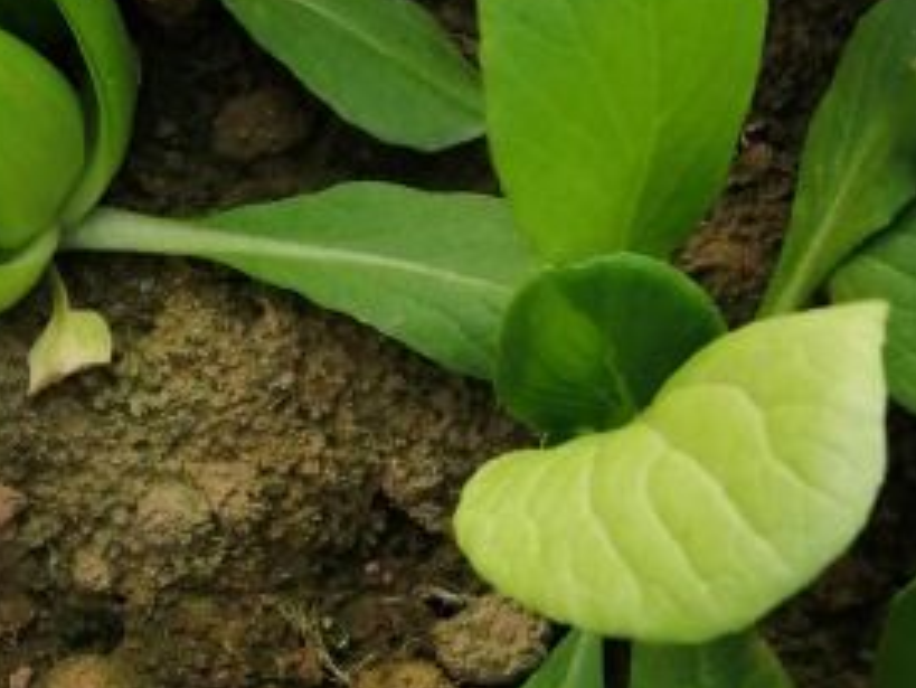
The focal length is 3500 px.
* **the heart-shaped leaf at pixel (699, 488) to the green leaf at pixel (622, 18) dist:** 6 cm
